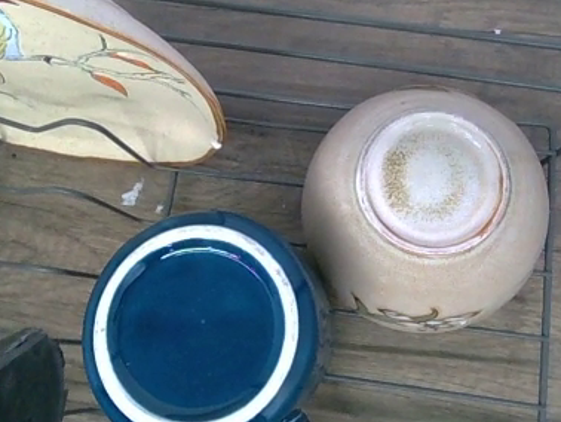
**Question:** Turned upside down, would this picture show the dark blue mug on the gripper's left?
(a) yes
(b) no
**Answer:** b

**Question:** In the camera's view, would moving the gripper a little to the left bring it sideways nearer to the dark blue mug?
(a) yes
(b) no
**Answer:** a

